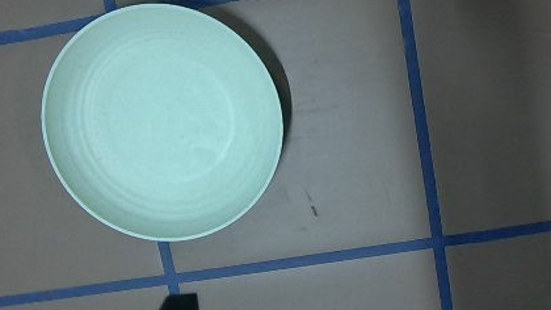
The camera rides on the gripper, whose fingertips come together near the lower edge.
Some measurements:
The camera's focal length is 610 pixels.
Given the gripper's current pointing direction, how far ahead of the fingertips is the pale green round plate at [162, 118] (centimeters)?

approximately 36.5 centimeters

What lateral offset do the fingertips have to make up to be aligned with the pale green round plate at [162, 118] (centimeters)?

left: 16.4 centimeters

